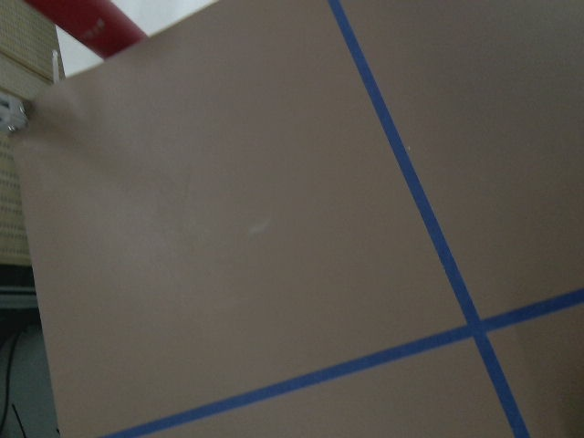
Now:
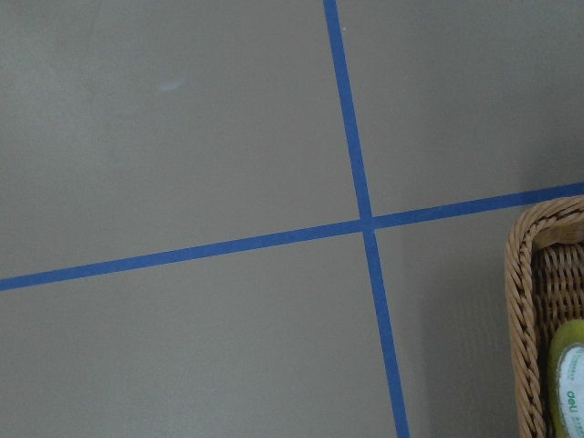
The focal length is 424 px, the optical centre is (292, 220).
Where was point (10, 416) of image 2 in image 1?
out of view
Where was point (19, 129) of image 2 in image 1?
[105, 233]
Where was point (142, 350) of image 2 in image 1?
out of view
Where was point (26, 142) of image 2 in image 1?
[111, 245]
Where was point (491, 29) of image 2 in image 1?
[558, 63]
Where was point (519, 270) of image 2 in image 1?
out of view
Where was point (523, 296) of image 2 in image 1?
out of view
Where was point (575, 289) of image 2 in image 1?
out of view
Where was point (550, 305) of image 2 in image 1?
out of view
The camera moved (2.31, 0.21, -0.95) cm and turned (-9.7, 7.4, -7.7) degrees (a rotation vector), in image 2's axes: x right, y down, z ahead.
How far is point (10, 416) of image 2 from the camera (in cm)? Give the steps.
Same point in image 1: out of view, so can't triangulate
Depth ≈ 39.5 cm
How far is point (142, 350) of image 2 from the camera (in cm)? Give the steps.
Same point in image 1: out of view, so can't triangulate
Depth ≈ 38.0 cm
